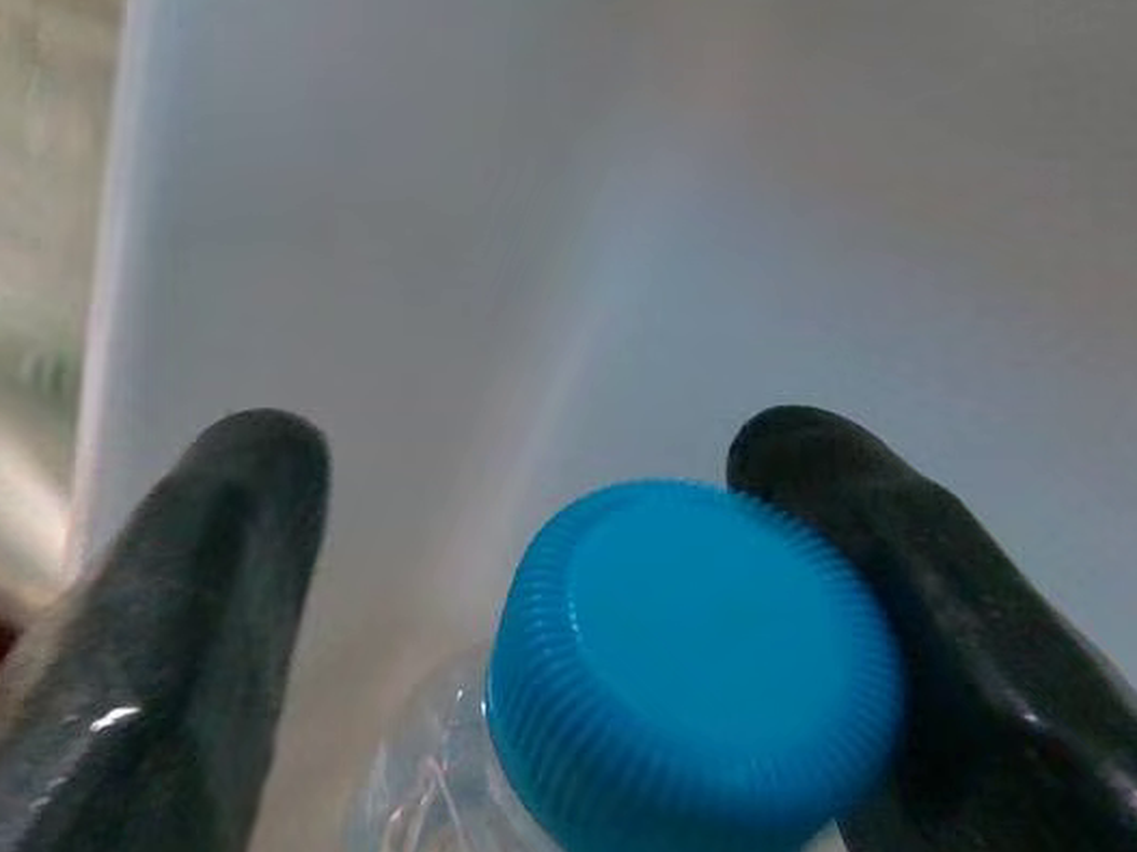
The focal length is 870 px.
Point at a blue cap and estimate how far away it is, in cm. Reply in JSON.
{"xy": [695, 682], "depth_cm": 6.3}
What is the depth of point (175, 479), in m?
0.078
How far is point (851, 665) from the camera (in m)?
0.066
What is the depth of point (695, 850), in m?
0.063
